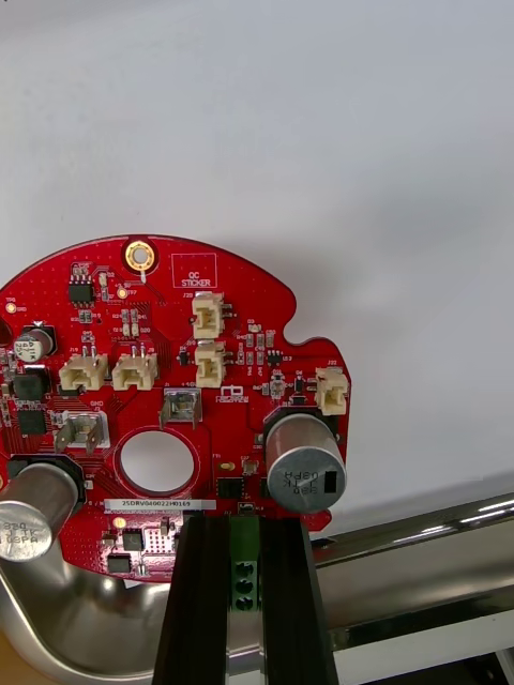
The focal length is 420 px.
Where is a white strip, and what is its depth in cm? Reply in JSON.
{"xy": [109, 505], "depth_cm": 11.0}
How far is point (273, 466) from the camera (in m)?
0.091
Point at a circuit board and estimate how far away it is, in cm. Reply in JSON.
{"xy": [86, 353], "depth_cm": 9.9}
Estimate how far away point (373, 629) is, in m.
0.146
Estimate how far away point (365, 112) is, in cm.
12.0
